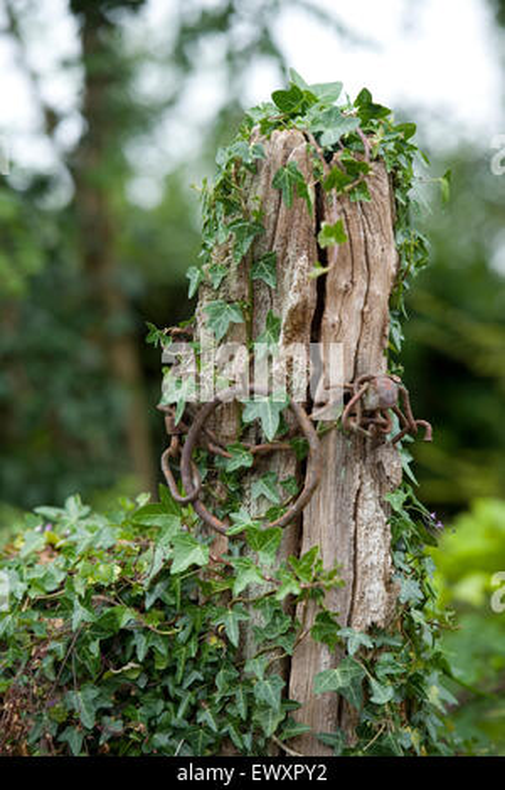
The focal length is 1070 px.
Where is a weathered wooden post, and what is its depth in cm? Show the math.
Position in the image: (308, 298)
Edges: (298, 81), (313, 752)
Size in the image = sqrt((313 - 298)^2 + (752 - 81)^2) = 671 px
Actual size ≈ 61.3 cm
Distance = focal length * actual size / size in the image = 1070 * 61.3 / 671 = 97.8 cm
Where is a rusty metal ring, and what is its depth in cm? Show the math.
Position in the image: (308, 478)
Edges: (182, 451), (320, 466)
Size in the image = sqrt((320 - 182)^2 + (466 - 451)^2) = 139 px
Actual size ≈ 12.2 cm
Distance = focal length * actual size / size in the image = 1070 * 12.2 / 139 = 93.9 cm
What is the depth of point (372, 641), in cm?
96.7
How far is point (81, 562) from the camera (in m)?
1.079
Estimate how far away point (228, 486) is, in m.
0.994
